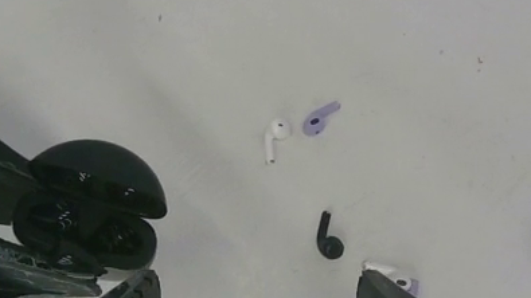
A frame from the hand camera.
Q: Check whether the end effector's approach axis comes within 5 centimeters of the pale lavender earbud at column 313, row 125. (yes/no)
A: No.
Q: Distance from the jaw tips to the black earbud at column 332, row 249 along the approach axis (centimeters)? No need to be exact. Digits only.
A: 12
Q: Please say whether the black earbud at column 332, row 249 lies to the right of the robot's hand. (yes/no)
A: Yes.
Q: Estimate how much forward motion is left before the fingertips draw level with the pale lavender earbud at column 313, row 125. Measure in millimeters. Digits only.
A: 195
